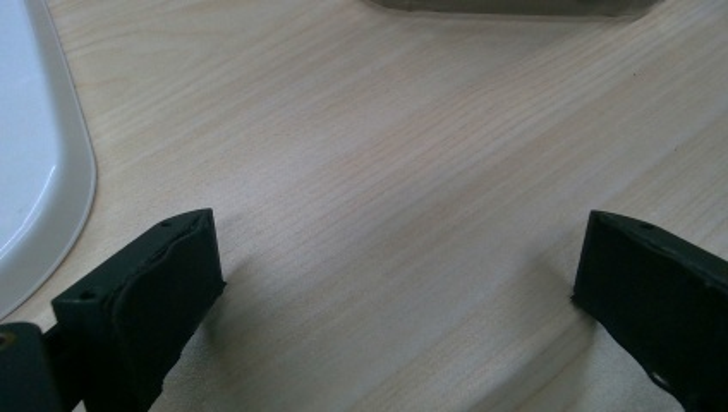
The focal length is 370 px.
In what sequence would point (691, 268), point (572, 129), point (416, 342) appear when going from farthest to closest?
point (572, 129) > point (416, 342) > point (691, 268)

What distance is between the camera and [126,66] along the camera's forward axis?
0.449ft

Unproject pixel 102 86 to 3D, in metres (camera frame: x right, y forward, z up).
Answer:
(-0.094, 0.133, 0.043)

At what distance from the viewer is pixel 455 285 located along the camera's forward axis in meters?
0.101

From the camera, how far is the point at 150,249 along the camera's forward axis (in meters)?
0.067

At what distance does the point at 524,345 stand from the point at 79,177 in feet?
0.449

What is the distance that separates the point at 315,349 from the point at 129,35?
0.138 metres

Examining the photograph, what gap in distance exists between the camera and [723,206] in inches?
4.33

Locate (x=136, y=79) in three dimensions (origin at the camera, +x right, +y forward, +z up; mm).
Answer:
(-82, 134, 46)

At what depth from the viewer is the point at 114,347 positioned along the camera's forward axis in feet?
0.183

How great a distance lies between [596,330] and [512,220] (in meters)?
0.035

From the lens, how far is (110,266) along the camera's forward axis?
0.062 m

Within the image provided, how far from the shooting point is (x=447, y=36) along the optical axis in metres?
0.142

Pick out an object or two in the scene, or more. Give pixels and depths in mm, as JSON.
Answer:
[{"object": "table", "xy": [412, 155], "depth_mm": 119}]

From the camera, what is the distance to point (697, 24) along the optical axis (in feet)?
0.468

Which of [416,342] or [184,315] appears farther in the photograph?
[416,342]

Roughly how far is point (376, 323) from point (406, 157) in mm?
52

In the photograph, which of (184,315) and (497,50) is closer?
(184,315)
